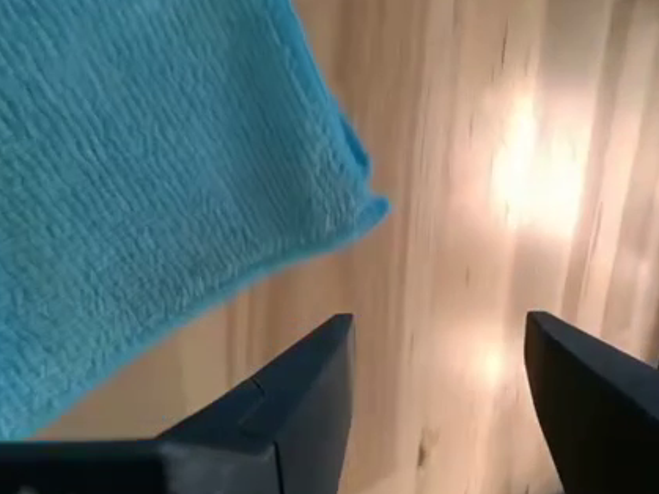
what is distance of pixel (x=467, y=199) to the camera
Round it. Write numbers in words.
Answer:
Eighteen centimetres.
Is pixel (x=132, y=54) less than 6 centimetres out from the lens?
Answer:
No.
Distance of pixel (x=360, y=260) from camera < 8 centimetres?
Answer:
No.
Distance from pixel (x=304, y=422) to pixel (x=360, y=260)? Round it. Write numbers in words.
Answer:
Ten centimetres.
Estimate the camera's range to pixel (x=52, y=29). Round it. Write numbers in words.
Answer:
Eleven centimetres.
